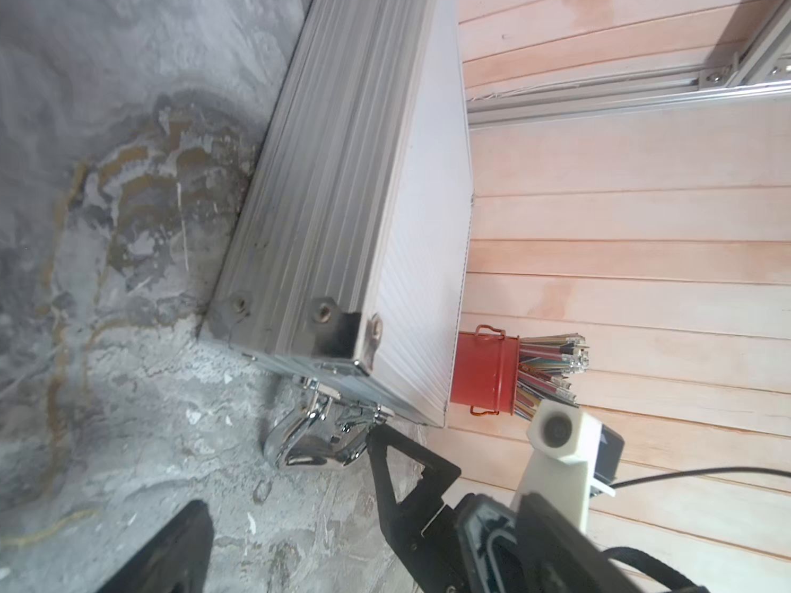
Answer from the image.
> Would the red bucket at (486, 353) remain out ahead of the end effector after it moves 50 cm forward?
no
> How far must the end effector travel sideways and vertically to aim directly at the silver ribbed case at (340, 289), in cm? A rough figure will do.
1 cm left / 4 cm up
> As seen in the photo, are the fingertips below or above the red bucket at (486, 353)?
below
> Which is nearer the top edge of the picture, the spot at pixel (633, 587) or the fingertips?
the fingertips
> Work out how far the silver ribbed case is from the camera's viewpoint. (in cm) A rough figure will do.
12 cm
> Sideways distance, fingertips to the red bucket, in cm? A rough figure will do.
15 cm right
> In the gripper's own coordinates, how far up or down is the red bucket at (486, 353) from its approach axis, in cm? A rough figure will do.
15 cm down
